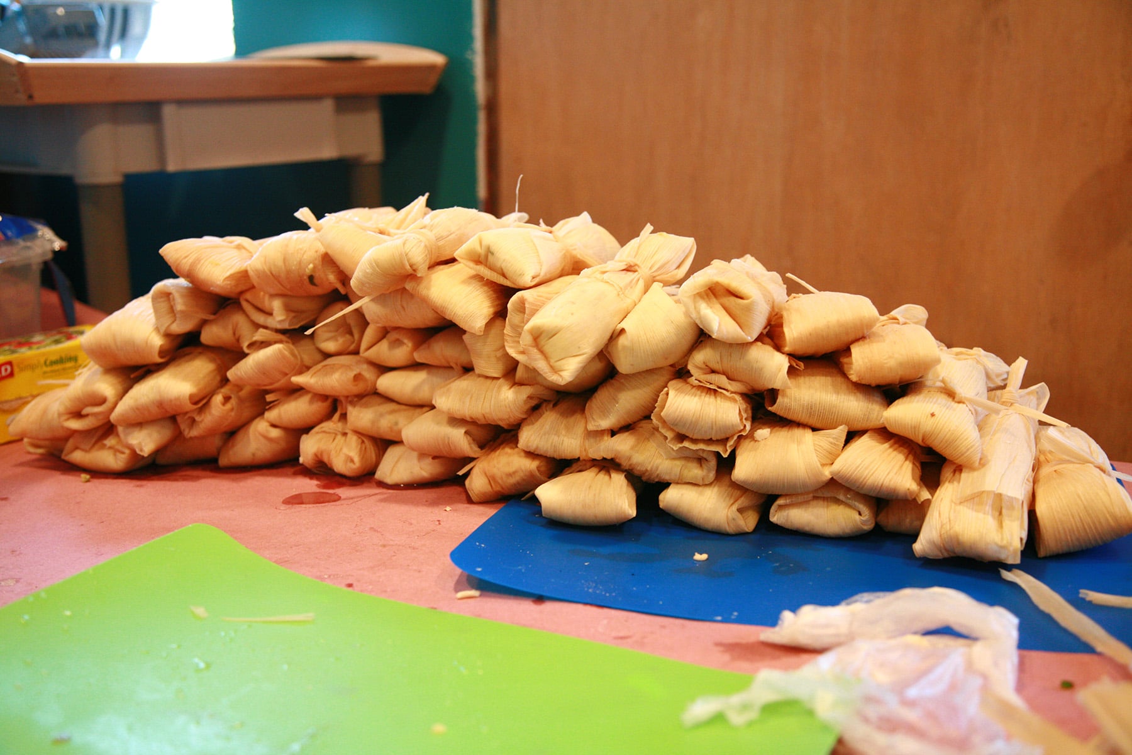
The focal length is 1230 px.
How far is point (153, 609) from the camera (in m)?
0.753
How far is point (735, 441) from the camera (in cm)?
81.6
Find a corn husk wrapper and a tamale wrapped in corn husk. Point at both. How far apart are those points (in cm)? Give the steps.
Corn husk wrapper: pixel (175, 385), depth ≈ 94.3 cm
Tamale wrapped in corn husk: pixel (987, 488), depth ≈ 76.5 cm
Difference across the image ≈ 56.6 cm
Depth difference = 94.3 - 76.5 = 17.8 cm
Total distance = √(difference across the image² + depth difference²) = √(56.6² + 17.8²) = 59.3 cm
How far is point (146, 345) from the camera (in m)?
0.953
